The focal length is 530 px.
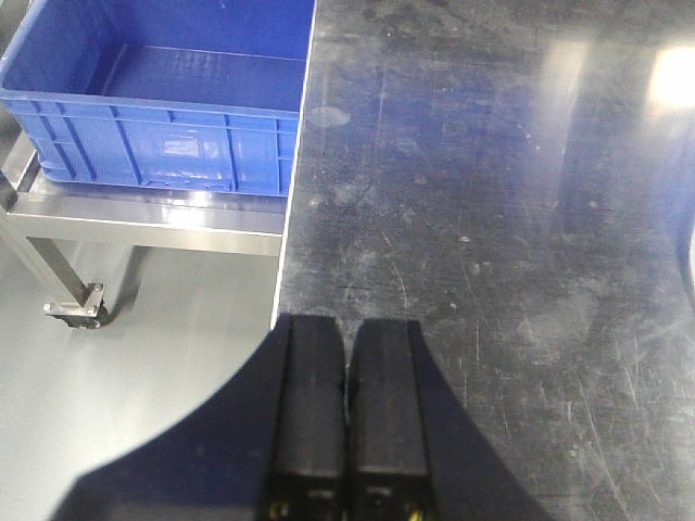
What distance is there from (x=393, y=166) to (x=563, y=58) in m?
0.165

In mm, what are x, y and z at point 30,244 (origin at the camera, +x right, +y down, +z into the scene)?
(-457, 14, 812)

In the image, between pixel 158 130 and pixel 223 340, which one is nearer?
pixel 158 130

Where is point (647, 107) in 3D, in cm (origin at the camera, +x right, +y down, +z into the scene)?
(20.4, -8.3, 35.6)

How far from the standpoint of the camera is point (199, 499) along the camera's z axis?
62 mm

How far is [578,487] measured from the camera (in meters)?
0.222

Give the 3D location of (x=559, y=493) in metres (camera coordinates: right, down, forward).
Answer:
(0.090, 0.105, 0.220)

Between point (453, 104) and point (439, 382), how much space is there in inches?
10.94

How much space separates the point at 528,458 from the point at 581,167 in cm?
17.6

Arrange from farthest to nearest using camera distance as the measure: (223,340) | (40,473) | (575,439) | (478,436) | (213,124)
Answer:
(223,340), (40,473), (213,124), (575,439), (478,436)

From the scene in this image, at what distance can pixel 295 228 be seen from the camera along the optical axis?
0.932 ft

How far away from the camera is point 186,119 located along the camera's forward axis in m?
0.667

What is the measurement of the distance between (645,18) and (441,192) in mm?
251

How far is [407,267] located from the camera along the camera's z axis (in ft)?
0.900

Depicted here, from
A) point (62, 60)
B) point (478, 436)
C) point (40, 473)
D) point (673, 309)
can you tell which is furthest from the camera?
point (40, 473)

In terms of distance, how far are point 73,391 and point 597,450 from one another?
3.408 feet

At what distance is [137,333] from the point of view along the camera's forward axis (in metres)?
1.120

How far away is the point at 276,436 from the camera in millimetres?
78

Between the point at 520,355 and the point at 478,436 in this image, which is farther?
the point at 520,355

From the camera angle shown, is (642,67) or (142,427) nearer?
(642,67)

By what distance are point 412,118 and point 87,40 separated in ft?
2.469

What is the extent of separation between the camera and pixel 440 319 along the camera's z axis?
0.851 ft

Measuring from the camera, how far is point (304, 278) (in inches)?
10.52
